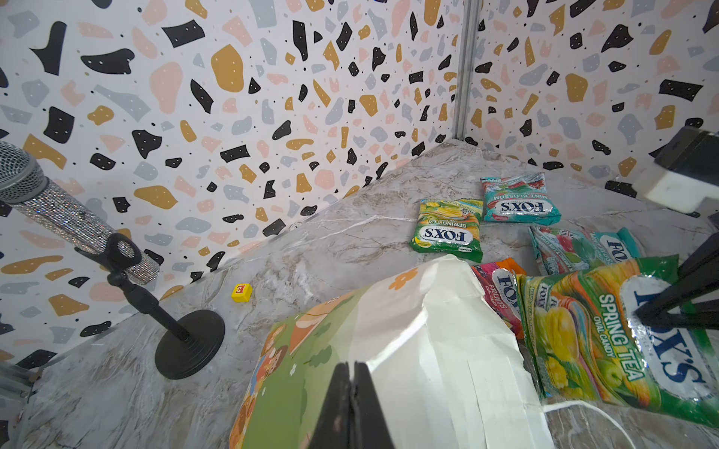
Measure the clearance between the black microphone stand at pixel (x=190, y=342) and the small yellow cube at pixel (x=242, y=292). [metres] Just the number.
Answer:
0.04
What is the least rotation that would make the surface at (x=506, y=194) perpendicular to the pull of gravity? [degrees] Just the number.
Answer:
8
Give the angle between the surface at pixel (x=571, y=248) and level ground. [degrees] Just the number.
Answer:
4
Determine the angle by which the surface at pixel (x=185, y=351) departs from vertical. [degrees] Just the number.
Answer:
82
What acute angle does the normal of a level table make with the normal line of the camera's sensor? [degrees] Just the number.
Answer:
50
